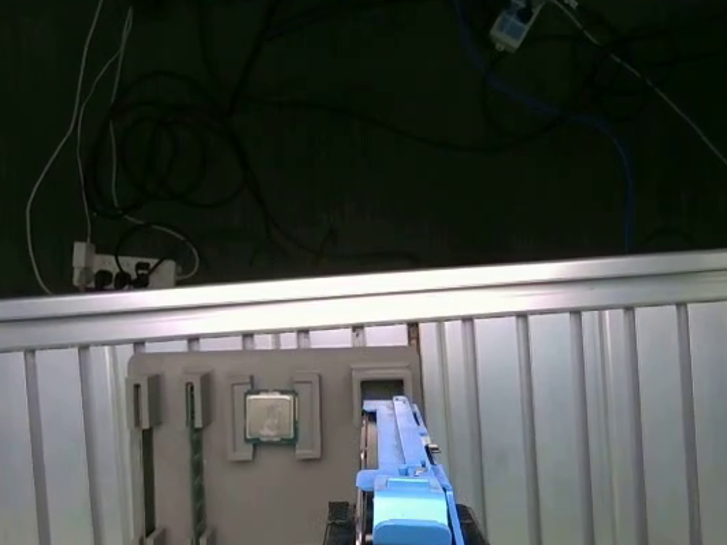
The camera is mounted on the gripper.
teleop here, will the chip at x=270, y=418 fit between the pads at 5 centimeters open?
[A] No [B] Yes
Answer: B
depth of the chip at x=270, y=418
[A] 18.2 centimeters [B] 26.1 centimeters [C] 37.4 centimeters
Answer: C
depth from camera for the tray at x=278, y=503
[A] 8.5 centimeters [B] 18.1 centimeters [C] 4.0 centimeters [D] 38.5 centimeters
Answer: D
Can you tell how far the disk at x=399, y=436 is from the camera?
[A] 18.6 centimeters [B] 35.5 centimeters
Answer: A
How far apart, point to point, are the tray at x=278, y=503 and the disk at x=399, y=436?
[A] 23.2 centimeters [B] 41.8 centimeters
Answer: A
